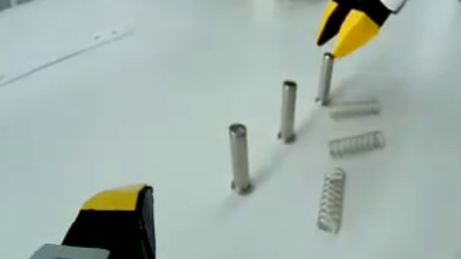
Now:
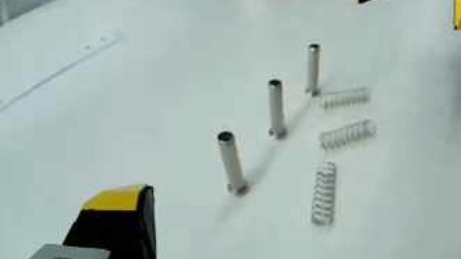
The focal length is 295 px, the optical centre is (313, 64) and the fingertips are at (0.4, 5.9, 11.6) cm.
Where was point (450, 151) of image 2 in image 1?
[456, 165]
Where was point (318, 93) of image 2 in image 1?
[328, 103]
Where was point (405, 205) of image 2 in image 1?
[412, 214]
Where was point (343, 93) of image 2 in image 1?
[353, 105]
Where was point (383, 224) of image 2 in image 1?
[390, 232]
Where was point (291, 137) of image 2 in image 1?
[299, 142]
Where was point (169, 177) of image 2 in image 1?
[171, 170]
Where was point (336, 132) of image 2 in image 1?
[345, 141]
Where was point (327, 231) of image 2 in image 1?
[333, 236]
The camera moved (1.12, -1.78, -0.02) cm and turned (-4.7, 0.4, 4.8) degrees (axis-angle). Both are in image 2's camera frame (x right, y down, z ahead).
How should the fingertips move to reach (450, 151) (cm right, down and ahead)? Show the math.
Match in image 1: (456, 165)
Lens distortion: too large to triangulate
Estimated depth: about 25.0 cm
Right of the camera: about 13.1 cm
Down from the camera: about 8.2 cm
From the fingertips = (right, down, depth) - fingertips = (13.1, 8.2, 25.0) - (0.4, 5.9, 11.6) = (12.7, 2.3, 13.4) cm
Is that point where the fingertips would close? no
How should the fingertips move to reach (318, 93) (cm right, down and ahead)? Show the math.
Match in image 1: (328, 103)
Lens distortion: small
Corrected for the turn = (328, 103) rotated by (4.7, -0.4, -4.8) degrees = (328, 77)
Shift in y = 77 - 93 = -16 px
Pixels from centre = 77 - 64 = 13 px
Depth = (focal length * move down - pixels from centre * move ahead) / shift = (295 * (-1.78) - 13 * (-0.02)) / (-16) = (-525.1 - (-0.26)) / (-16) = -524.84 / (-16) = 32.8 cm
Right of the camera = (x - centre x) * depth / focal length = (318 - 313) * 32.8 / 295 = 0.6 cm
Down from the camera = (y - centre y) * depth / focal length = (93 - 64) * 32.8 / 295 = 3.2 cm
From the fingertips = (right, down, depth) - fingertips = (0.6, 3.2, 32.8) - (0.4, 5.9, 11.6) = (0.2, -2.7, 21.2) cm
Is that point where the fingertips would close? no
